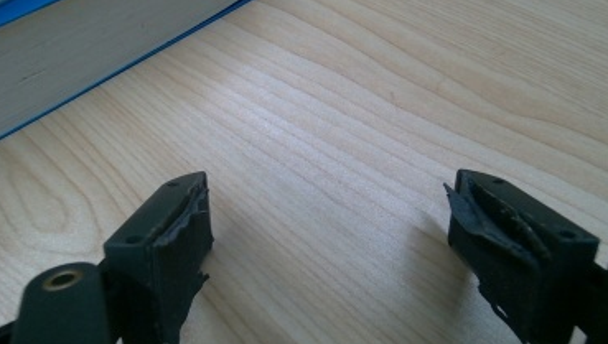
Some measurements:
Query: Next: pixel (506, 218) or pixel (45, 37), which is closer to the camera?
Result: Pixel (506, 218).
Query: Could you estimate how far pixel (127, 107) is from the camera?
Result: About 12.9 centimetres.
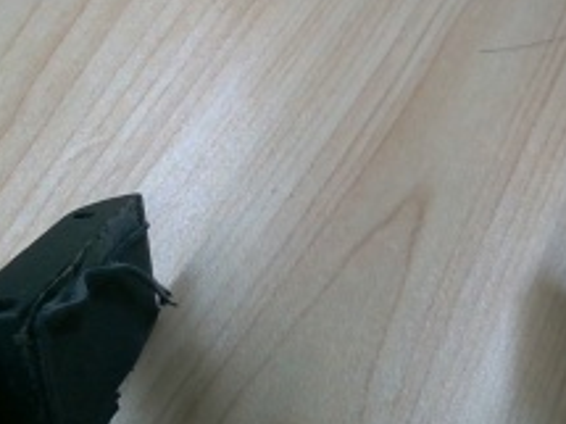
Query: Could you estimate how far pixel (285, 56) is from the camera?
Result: About 12.8 centimetres.
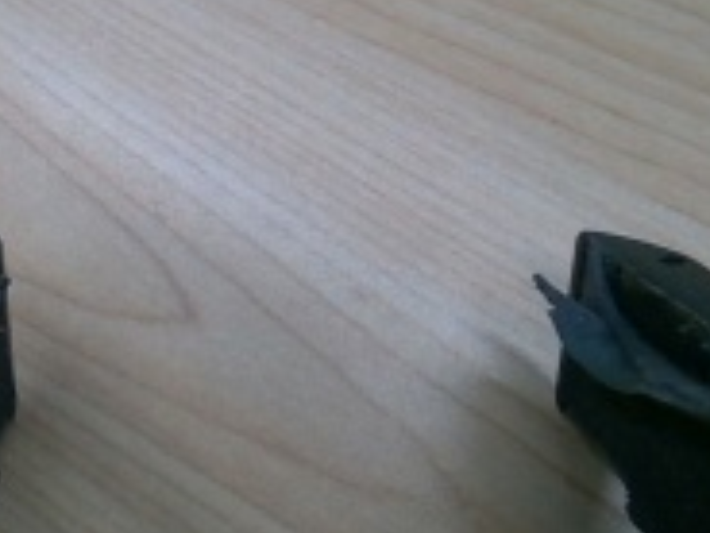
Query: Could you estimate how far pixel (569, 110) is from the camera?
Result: About 13.5 centimetres.
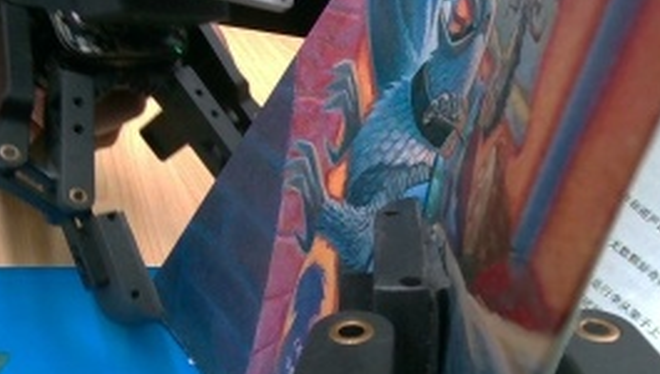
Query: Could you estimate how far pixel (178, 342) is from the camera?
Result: About 21.6 centimetres.
